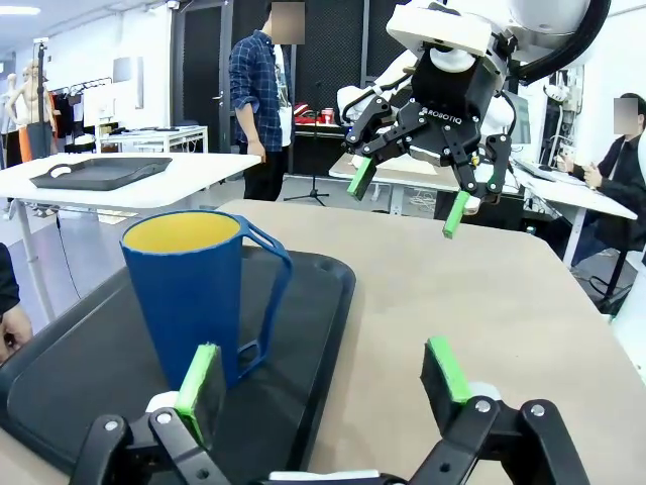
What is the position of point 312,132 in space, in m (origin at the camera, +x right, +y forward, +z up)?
(-0.113, 3.962, 1.298)

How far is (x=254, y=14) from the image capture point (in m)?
4.09

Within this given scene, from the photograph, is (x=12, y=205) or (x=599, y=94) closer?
(x=12, y=205)

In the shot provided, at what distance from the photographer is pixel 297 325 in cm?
32.9

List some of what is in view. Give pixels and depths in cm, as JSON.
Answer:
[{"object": "smooth black tray", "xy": [312, 303], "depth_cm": 36.5}, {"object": "blue mug", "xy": [197, 289], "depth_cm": 19.8}]

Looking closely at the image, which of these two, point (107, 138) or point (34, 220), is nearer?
point (34, 220)

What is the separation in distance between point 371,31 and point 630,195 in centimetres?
346.7

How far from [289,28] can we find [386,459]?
2086 millimetres

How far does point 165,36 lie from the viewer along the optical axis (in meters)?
4.23

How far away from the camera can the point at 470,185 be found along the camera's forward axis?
11.28 inches

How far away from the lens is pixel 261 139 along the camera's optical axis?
182.8 centimetres

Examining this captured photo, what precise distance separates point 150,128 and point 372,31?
9.599ft

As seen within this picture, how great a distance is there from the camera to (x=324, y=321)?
33.7 centimetres

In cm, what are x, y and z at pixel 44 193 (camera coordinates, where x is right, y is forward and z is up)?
(-75.9, 78.8, 15.1)

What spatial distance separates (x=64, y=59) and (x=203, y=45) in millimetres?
2524

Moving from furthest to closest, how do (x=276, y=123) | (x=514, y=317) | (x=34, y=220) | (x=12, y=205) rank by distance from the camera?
(x=34, y=220) → (x=276, y=123) → (x=12, y=205) → (x=514, y=317)

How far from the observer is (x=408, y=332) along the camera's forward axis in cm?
33.0

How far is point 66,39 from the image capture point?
162.41 inches
